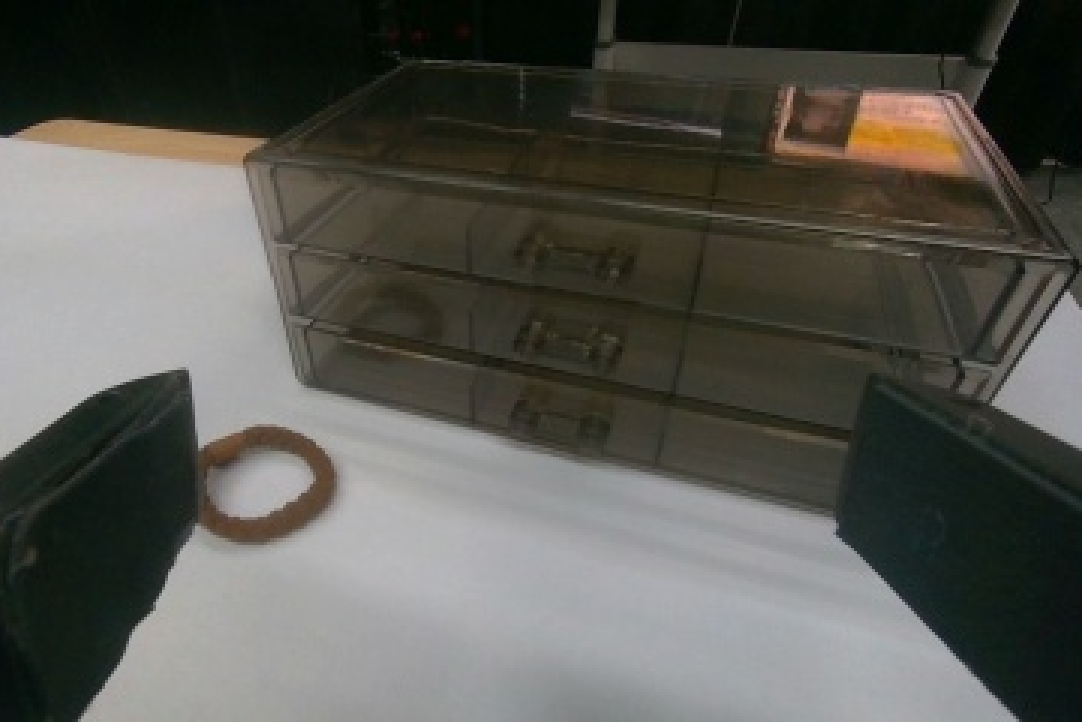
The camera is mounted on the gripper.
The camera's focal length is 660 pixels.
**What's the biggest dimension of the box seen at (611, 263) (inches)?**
In real life, the box seen at (611, 263) is about 9.2 in long.

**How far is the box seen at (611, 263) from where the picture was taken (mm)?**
From where the picture was taken, the box seen at (611, 263) is about 189 mm away.

